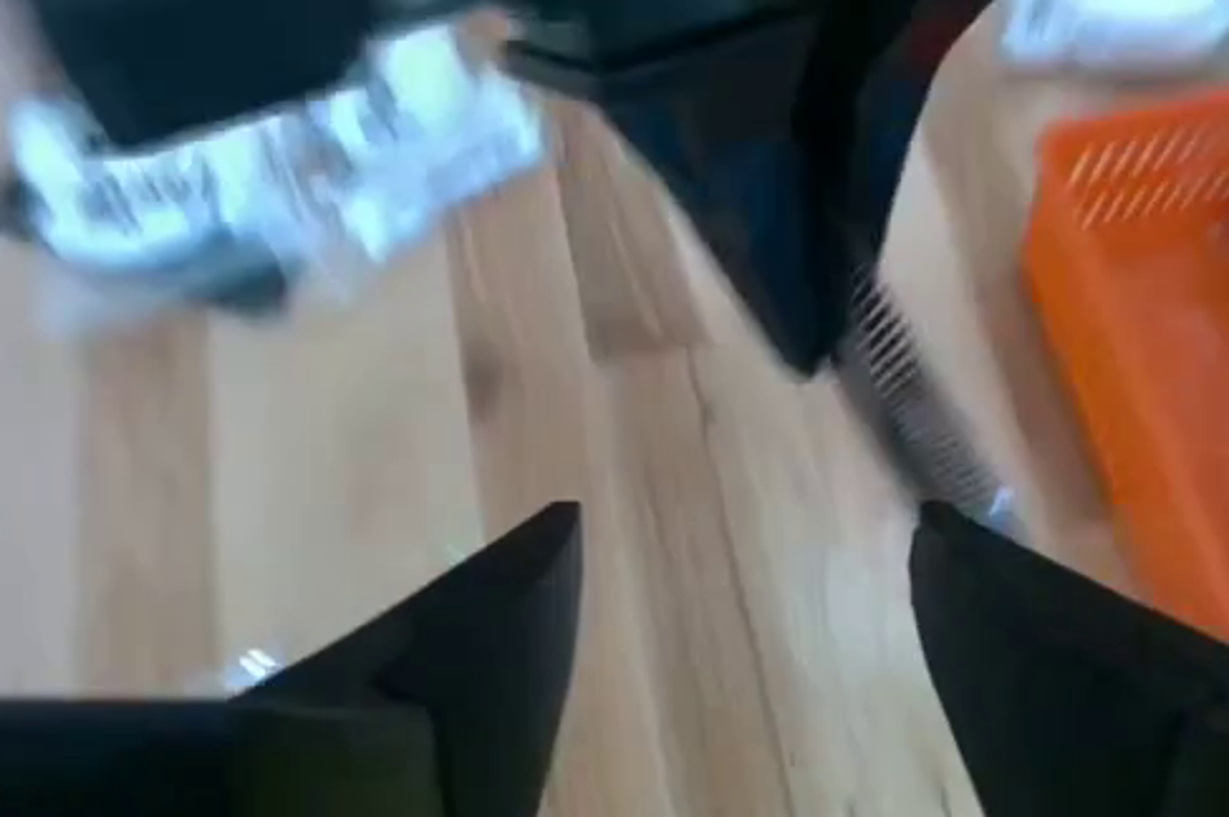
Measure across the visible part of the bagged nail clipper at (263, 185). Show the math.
Actual span ≈ 19.9 cm
Endpoints: (9, 232), (538, 136)
Apparent span = √((538 − 9)² + (232 − 136)²) = 538 px
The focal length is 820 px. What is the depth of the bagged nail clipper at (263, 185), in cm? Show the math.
Distance = focal length × actual span / apparent span = 820 × 19.9 / 538 = 30.3 cm
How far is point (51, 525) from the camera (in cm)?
26.8
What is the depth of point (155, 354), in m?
0.284
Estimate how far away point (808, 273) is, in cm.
14.2
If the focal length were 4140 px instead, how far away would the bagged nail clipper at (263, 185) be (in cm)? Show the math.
Distance = focal length × actual span / apparent span = 4140 × 19.9 / 538 = 153.1 cm
